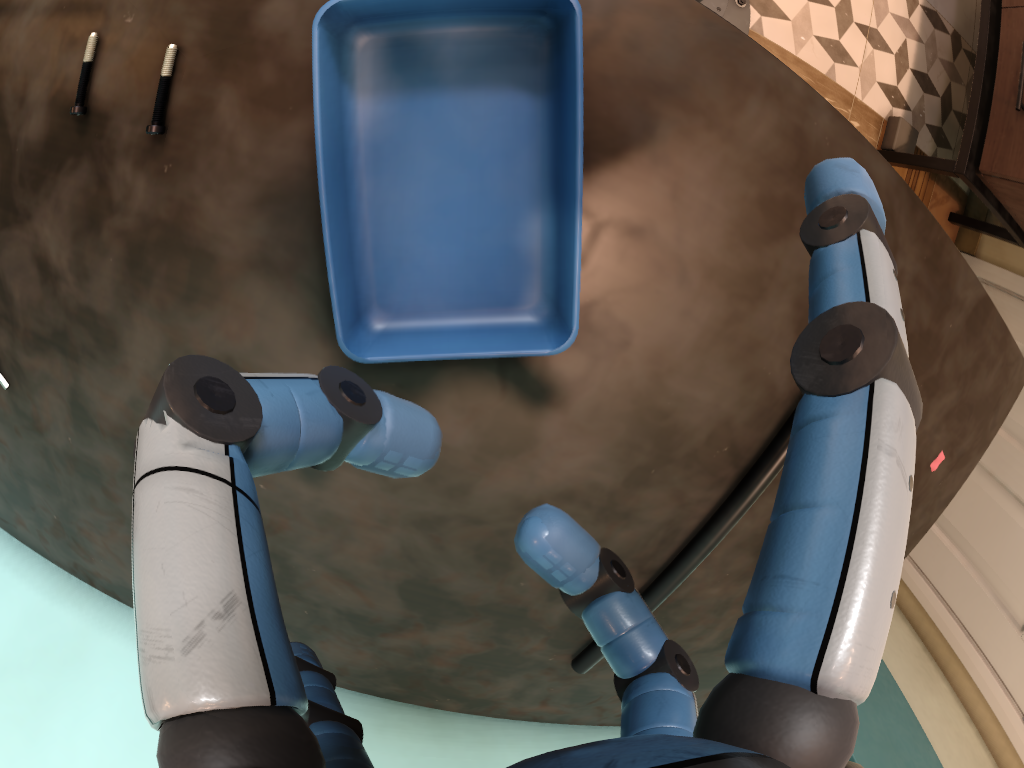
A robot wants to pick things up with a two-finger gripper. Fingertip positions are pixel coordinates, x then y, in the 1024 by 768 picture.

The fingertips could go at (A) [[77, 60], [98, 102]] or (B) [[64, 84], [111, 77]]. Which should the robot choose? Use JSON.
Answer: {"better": "B", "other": "slips"}

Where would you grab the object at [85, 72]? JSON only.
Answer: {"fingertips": [[68, 81], [107, 80]]}

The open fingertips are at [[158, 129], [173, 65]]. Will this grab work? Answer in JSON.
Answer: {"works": false, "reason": "too_narrow"}

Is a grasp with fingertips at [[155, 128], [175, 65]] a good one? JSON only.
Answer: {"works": false, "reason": "too_narrow"}

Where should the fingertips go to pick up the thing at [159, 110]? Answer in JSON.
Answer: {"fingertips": [[130, 98], [203, 94]]}

